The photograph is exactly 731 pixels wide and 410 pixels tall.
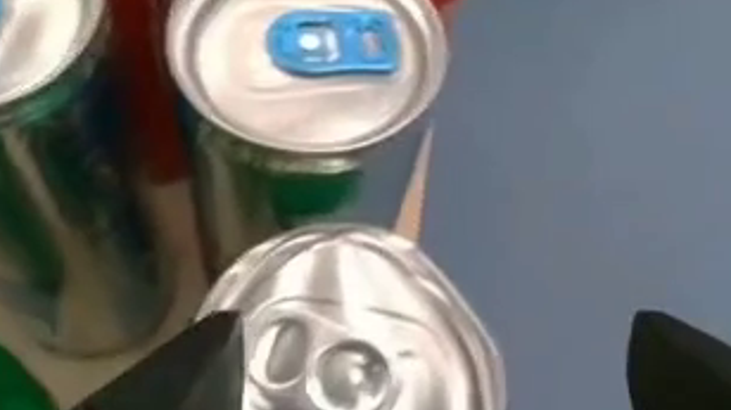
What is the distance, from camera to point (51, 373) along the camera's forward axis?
0.240 meters

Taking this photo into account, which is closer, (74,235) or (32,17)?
(32,17)

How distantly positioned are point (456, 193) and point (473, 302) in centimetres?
7.0

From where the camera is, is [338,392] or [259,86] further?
[259,86]

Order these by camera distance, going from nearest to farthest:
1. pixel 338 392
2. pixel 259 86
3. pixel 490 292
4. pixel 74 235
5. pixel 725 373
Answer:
pixel 725 373
pixel 338 392
pixel 259 86
pixel 74 235
pixel 490 292

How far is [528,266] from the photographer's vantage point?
0.441 meters

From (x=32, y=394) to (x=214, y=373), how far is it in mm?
65

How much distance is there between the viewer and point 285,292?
0.112 m

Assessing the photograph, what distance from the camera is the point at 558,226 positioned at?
1.501ft

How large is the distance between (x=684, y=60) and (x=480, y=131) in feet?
0.548

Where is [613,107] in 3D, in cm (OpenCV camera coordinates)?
(16.3, -6.4, 50.5)

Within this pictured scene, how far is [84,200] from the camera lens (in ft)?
0.553

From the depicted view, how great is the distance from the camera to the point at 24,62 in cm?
13.7

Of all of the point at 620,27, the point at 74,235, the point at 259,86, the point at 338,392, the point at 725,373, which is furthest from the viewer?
the point at 620,27

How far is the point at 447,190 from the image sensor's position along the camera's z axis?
0.461m

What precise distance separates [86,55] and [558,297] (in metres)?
0.343

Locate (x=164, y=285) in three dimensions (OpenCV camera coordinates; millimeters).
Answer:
(-63, 26, 242)

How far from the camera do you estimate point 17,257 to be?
178 mm

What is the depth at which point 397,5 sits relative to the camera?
151 millimetres

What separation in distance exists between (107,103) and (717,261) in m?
0.405

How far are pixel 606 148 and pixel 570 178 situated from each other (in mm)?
36

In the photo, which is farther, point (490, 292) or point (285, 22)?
point (490, 292)

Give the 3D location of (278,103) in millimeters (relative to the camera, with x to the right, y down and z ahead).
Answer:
(-15, -18, 137)
